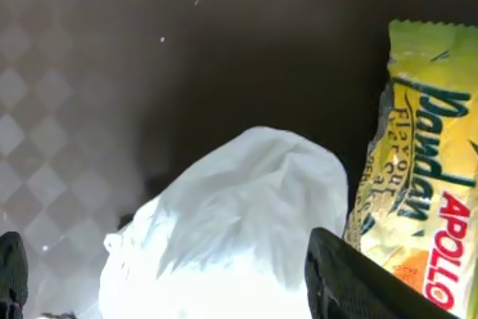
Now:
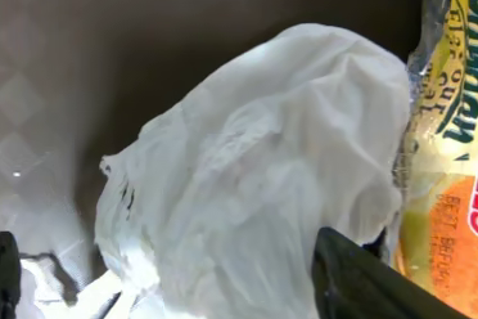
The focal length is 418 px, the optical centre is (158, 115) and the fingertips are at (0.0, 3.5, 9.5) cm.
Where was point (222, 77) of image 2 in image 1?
[194, 172]
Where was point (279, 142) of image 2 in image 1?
[240, 227]
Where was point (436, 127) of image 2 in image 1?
[389, 208]
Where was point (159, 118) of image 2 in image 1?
[148, 205]
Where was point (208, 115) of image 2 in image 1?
[184, 203]
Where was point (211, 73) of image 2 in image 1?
[187, 169]
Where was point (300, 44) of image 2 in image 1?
[253, 145]
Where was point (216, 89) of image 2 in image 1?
[189, 182]
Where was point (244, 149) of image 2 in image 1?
[211, 234]
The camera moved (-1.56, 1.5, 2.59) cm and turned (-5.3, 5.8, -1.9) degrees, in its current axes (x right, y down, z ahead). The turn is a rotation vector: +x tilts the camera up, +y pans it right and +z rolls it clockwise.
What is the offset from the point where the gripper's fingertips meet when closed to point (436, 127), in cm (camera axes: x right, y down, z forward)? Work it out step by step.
In image 1: (389, 208)
Lens distortion: small
Corrected for the turn = (389, 208) rotated by (5.3, -5.8, 1.9) degrees = (331, 171)
Parallax in x = 331 - 436 = -105 px
Pixels from centre = 331 - 158 = 173 px
Depth = (focal length · move right - pixels from centre · move ahead) / parallax = (418 · (-1.56) - 173 · 2.59) / (-105) = (-652.08 - 448.07) / (-105) = -1100.15 / (-105) = 10.5 cm
Right of the camera = (x - centre x) · depth / focal length = (436 - 158) · 10.5 / 418 = 7.0 cm
Down from the camera = (y - centre y) · depth / focal length = (127 - 115) · 10.5 / 418 = 0.3 cm
From the fingertips = (right, down, depth) - fingertips = (7.0, 0.3, 10.5) - (0.0, 3.5, 9.5) = (7.0, -3.2, 1.0) cm
Between the fingers? no
